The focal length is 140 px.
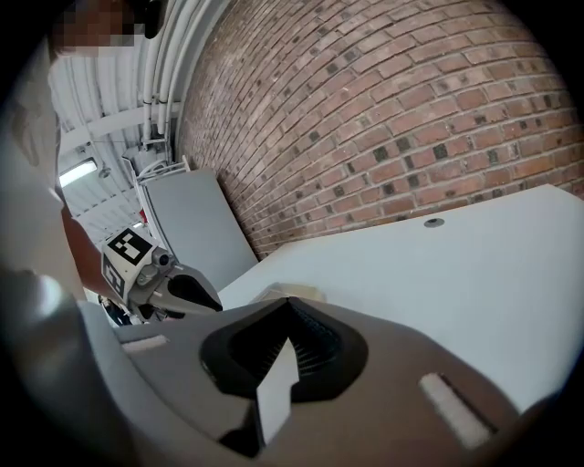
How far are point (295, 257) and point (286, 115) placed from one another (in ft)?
2.021

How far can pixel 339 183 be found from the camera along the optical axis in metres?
0.498

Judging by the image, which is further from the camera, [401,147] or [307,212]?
[307,212]

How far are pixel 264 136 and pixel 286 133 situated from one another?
0.466 feet

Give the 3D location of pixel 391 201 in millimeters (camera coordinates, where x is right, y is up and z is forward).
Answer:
(339, 105, 408)

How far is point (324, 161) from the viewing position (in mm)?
494

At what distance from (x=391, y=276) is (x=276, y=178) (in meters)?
0.638

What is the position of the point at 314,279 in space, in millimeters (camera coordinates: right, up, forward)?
(61, -130, 360)

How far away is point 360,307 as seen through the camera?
205 mm

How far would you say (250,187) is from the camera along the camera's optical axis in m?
0.844

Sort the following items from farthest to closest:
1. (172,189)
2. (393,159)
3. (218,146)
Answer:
(218,146)
(172,189)
(393,159)

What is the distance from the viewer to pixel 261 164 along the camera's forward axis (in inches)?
27.48

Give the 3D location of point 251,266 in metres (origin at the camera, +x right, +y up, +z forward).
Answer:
(-0.317, -0.274, 1.035)

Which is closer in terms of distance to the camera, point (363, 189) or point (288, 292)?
point (288, 292)

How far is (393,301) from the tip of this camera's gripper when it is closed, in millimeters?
195

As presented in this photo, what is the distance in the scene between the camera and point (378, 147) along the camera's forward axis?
0.358 m

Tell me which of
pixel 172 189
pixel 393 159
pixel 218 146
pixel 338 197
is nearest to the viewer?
pixel 393 159

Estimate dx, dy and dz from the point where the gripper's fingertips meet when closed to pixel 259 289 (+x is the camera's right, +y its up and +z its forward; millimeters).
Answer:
(-104, -146, 340)

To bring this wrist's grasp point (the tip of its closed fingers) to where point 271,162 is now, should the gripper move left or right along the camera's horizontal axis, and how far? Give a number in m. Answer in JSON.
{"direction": "left", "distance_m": 0.097}

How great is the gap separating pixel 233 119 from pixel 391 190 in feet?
3.045

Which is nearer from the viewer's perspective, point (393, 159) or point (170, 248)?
point (393, 159)

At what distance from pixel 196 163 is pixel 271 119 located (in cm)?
123.2

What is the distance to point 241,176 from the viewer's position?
33.58 inches

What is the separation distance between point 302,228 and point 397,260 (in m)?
0.504

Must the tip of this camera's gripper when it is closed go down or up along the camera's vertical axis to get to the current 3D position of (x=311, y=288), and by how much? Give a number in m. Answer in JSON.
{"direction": "down", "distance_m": 0.056}

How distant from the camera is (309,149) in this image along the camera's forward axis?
1.653 ft

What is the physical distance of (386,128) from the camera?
314 mm
